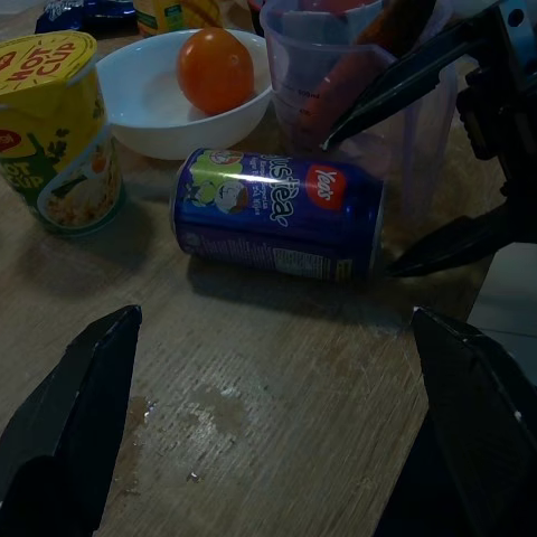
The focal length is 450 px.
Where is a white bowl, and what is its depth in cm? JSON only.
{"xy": [132, 94], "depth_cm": 39.3}
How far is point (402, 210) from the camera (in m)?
0.281
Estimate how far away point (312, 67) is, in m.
0.273
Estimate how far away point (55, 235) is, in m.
0.315
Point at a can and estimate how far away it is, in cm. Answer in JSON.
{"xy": [289, 215], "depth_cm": 23.7}
